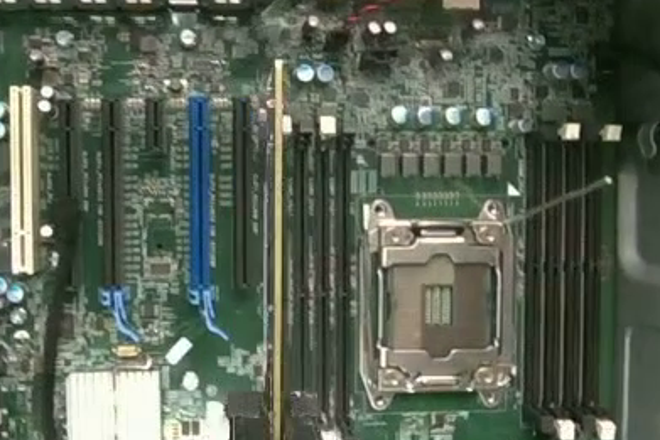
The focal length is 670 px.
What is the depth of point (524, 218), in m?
0.328
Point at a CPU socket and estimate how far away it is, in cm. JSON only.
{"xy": [436, 277], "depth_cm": 32.5}
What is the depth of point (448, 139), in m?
0.326
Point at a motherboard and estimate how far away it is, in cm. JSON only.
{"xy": [444, 311], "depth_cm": 32.7}
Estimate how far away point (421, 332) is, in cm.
32.5
